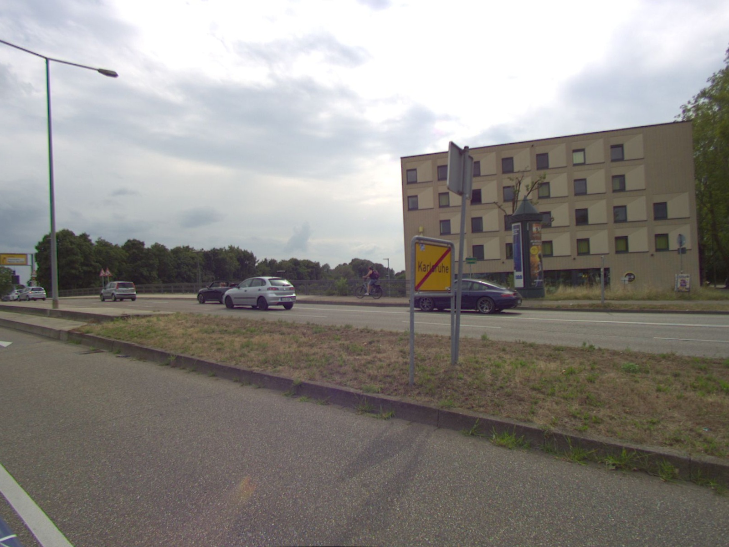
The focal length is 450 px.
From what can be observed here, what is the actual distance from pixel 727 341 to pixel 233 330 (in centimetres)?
1026

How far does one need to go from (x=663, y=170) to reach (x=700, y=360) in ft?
140

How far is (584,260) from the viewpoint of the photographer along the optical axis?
145ft

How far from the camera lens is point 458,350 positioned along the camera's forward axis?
23.7ft

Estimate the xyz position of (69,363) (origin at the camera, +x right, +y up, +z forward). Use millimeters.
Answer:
(-5845, -1741, 8609)

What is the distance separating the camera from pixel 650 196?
1686 inches

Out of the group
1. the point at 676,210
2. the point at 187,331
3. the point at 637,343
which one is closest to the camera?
the point at 637,343

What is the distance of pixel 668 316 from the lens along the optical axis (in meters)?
17.3

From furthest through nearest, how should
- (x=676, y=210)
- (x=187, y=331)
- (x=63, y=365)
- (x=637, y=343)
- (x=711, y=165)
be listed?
1. (x=711, y=165)
2. (x=676, y=210)
3. (x=187, y=331)
4. (x=637, y=343)
5. (x=63, y=365)

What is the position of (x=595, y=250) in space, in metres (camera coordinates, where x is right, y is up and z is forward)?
(21.30, 2.10, 43.85)

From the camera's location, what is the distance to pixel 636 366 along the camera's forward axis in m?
5.91

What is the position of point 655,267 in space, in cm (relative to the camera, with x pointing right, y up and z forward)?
(2581, 48, 4262)

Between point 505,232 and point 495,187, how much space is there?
14.6 feet

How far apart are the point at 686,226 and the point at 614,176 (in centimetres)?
718

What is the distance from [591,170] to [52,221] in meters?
43.5

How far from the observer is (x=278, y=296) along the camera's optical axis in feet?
60.1

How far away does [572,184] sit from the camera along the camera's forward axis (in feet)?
146

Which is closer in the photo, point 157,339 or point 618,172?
point 157,339

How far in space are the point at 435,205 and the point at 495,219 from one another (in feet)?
19.9

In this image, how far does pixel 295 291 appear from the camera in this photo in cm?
1867

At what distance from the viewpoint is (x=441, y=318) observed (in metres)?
16.4

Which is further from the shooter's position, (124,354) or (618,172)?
(618,172)

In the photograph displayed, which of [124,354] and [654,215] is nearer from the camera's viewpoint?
[124,354]
